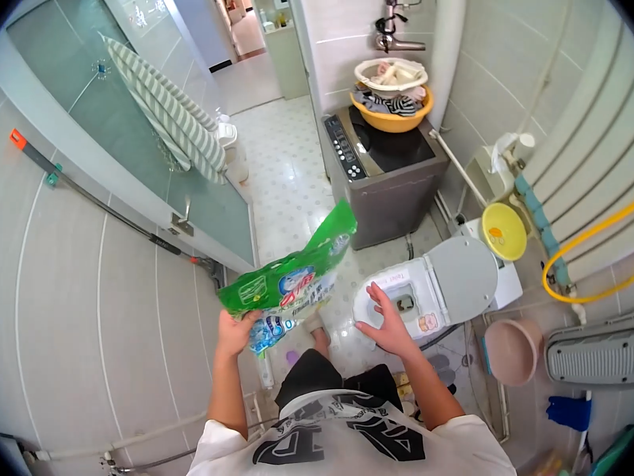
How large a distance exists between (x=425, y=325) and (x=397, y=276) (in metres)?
0.290

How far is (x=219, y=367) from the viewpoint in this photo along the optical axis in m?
0.396

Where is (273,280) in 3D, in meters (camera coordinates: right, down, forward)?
(-0.068, 0.066, 0.376)

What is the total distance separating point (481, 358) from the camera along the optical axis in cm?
122.9

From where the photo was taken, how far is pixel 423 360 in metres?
0.400

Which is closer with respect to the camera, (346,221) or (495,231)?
(346,221)

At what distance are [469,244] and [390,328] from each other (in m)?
0.619

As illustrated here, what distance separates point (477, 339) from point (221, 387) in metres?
1.619

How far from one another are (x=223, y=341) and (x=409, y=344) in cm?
35.5

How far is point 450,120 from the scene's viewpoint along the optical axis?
1.040 meters

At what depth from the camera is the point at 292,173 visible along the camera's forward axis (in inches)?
78.13

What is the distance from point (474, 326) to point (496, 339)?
46.5 centimetres

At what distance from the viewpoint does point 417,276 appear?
1.142 m

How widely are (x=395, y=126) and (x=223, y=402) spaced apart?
3.349 ft

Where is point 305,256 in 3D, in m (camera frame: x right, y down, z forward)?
(-0.017, 0.027, 0.356)

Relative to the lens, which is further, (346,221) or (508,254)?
(508,254)

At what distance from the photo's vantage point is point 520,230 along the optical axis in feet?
2.463

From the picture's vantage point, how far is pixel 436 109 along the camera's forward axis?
0.905 metres

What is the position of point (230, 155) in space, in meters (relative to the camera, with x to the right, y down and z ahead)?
(-0.684, -0.650, 1.768)

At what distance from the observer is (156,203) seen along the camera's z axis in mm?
712
